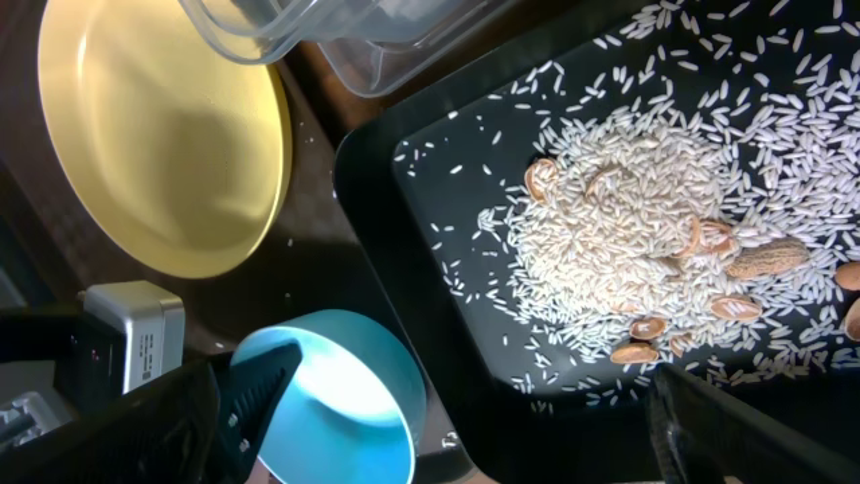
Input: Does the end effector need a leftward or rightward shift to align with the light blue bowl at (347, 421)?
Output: left
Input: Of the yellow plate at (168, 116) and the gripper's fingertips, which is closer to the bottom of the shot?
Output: the gripper's fingertips
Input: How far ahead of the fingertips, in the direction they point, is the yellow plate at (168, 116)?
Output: 20.2 cm
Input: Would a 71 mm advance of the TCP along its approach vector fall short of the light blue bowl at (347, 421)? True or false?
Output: true
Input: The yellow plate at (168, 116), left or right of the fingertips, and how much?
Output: left 16.0 cm
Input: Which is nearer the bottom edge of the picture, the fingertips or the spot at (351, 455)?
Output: the spot at (351, 455)
